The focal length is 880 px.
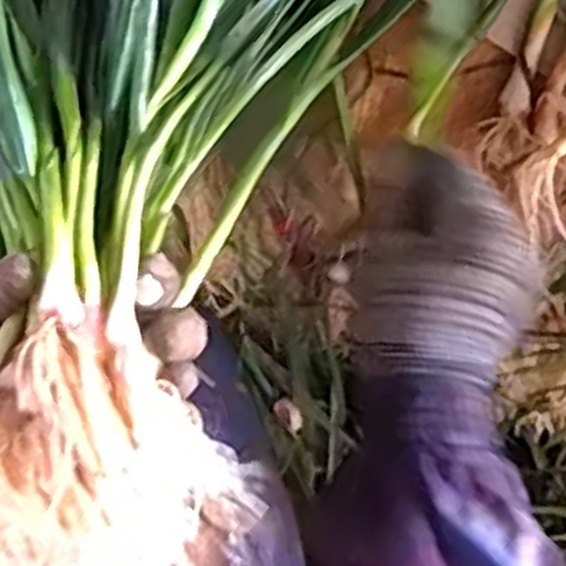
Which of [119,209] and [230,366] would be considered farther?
[230,366]

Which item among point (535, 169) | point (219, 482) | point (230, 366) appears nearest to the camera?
point (219, 482)

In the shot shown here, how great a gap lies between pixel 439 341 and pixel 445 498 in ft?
0.195

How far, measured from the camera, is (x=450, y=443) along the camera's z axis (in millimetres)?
354

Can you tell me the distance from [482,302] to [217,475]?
4.92 inches

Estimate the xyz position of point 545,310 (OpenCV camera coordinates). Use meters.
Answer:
(0.150, 0.014, 0.532)

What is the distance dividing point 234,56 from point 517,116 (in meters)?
0.148

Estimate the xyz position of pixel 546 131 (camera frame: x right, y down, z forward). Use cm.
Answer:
(12.6, -7.4, 43.3)

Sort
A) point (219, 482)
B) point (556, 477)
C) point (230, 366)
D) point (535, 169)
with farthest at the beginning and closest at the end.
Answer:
point (556, 477), point (230, 366), point (535, 169), point (219, 482)

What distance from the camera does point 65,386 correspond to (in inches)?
11.79

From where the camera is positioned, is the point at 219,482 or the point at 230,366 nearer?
the point at 219,482

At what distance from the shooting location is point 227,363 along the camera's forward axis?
59.0 cm

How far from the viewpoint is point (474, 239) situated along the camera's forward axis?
1.201ft

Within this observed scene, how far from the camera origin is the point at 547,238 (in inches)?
18.29

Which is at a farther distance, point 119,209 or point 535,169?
point 535,169

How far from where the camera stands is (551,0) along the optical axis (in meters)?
0.445

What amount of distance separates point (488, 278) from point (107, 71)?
18.4 cm

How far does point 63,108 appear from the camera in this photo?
0.370m

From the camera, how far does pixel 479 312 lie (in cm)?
36.6

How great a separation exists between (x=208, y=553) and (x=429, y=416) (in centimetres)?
10.0

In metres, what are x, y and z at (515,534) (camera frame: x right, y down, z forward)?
(0.085, 0.091, 0.350)

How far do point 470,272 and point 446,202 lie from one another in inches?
1.22

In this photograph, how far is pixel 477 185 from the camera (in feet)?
1.218
